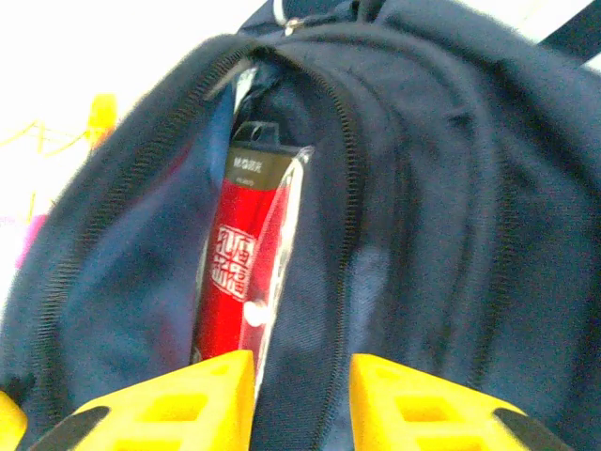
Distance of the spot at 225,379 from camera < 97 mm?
Yes.
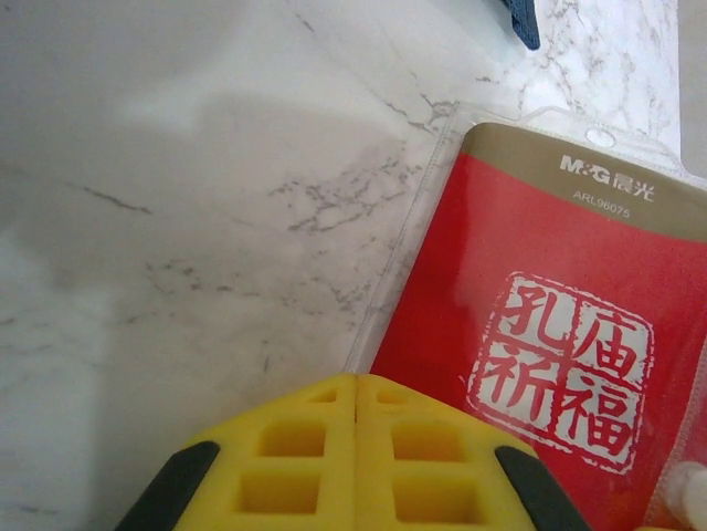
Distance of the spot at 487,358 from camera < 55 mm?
No.
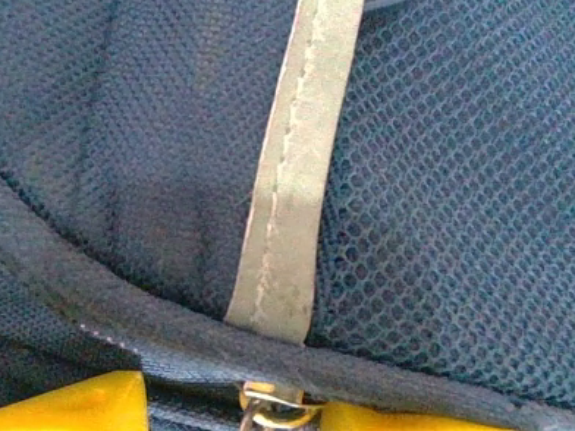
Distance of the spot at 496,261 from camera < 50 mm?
No.
